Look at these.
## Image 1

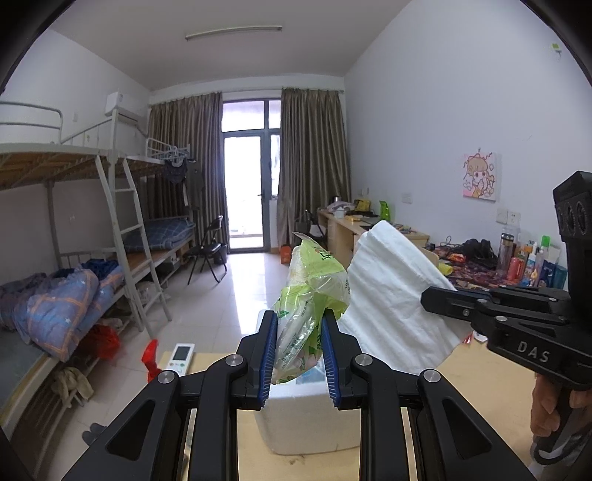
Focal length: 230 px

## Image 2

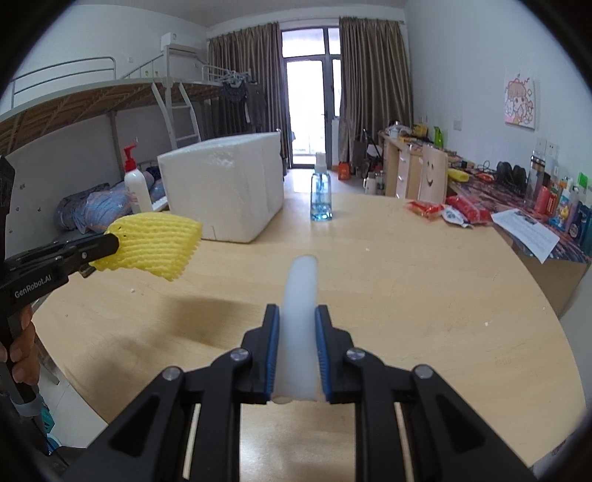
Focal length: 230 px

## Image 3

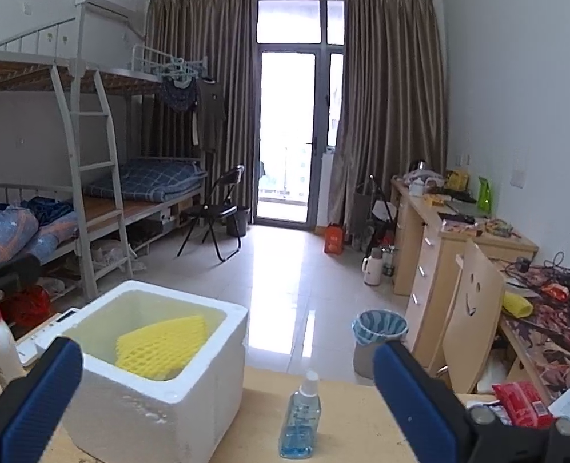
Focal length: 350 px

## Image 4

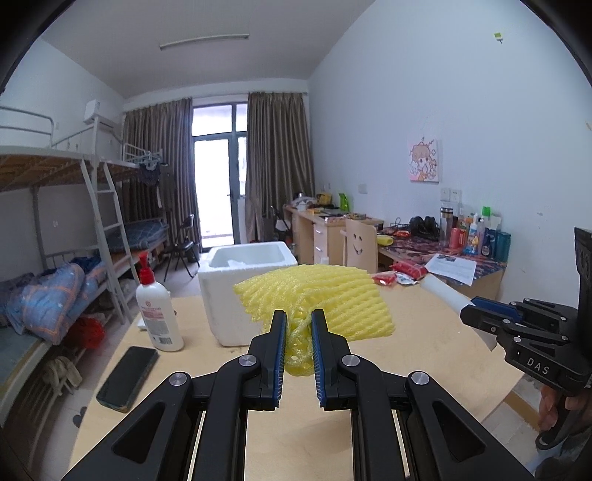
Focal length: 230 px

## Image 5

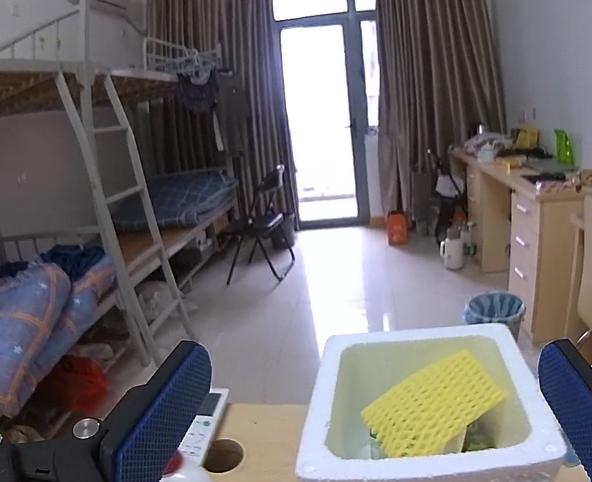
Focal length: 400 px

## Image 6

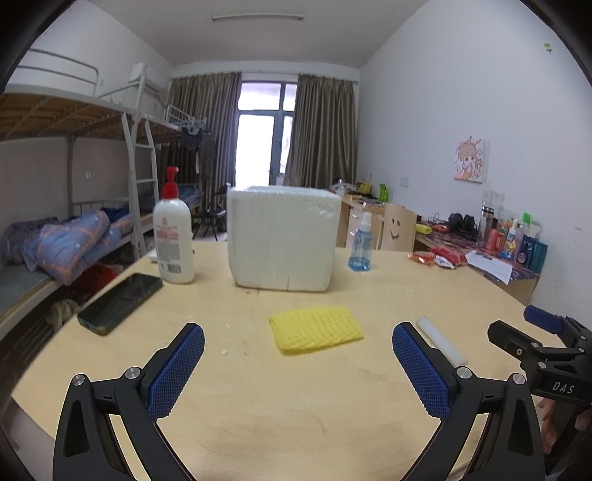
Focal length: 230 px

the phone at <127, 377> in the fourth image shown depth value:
28 cm
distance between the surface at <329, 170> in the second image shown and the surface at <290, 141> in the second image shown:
83 cm
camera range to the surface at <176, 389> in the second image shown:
5 cm
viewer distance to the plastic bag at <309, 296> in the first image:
11 cm
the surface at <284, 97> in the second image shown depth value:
305 cm
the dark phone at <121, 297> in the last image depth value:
27 cm
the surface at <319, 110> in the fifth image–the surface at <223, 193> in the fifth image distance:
120 cm
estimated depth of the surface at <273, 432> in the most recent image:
15 cm
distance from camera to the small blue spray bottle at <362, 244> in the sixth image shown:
47 cm
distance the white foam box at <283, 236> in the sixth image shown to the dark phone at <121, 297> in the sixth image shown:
28 cm
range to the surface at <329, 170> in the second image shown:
359 cm
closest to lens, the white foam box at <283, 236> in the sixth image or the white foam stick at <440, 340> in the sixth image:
The white foam stick
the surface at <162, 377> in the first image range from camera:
6 cm
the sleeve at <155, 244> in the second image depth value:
16 cm
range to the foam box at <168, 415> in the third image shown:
24 cm
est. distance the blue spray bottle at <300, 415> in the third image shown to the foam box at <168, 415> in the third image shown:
16 cm
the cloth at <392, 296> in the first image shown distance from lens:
17 cm
